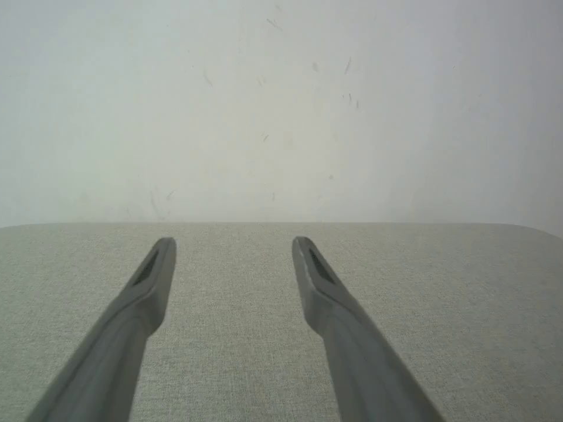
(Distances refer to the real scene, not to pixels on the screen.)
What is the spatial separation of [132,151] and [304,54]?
36.8cm

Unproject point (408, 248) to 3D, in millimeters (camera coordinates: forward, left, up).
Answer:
(434, -177, -52)

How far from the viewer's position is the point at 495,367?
0.875 feet

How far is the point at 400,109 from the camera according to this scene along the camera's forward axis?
60.5cm

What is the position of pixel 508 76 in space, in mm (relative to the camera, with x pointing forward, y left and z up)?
(619, -457, 273)

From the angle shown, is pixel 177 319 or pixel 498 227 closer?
pixel 177 319

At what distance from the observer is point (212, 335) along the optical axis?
0.846 feet

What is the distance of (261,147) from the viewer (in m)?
0.580

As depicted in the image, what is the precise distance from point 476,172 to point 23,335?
86.2cm

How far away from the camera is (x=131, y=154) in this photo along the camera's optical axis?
0.530 metres

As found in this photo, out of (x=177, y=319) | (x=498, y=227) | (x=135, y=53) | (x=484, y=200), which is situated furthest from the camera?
(x=484, y=200)

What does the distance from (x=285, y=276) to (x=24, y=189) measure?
55.8 cm

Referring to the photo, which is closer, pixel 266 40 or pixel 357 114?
pixel 266 40

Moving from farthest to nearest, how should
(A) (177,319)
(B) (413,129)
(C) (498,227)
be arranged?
1. (B) (413,129)
2. (C) (498,227)
3. (A) (177,319)

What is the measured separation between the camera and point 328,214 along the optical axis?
0.694 metres

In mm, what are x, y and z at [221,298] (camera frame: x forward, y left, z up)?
(302, 63, -92)

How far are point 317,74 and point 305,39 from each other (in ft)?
0.206

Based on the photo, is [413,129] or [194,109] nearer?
[194,109]

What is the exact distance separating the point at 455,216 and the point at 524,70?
1.105 ft

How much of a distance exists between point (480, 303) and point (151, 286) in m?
0.371

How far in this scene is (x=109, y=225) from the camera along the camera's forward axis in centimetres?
44.0

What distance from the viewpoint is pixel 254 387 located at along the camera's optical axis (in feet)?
0.729

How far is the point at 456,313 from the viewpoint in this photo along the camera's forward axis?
1.051 feet
